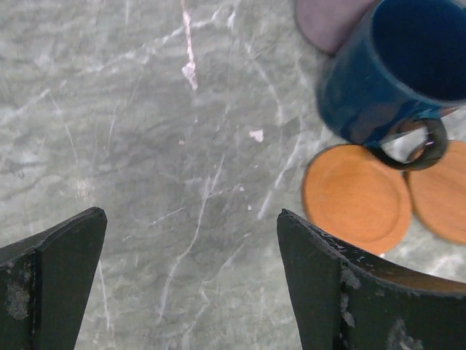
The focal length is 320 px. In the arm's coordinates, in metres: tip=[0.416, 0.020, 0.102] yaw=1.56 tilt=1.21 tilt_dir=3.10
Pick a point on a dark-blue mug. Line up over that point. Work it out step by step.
Dark-blue mug: at (414, 67)
Going straight down, the gripper lands at: (183, 238)
Gap right in the picture ≈ 0.183 m
Gap up in the picture ≈ 0.137 m
Picture right, in the arm's axes = (cos(yaw), sin(yaw)) = (cos(1.56), sin(1.56)) = (0.011, 1.000)
Picture up, in the arm's axes = (-sin(yaw), cos(yaw)) = (-1.000, 0.011)
Move = gap right × picture right + gap up × picture up = 0.183 × (0.011, 1.000) + 0.137 × (-1.000, 0.011) = (-0.135, 0.185) m
New position = tip + move = (0.416, 0.020) + (-0.135, 0.185) = (0.281, 0.205) m
Length of the move = √((-0.135)² + 0.185²) = 0.229 m
Lined up to begin with (within 0.02 m)? 0.229 ≥ 0.02, so no
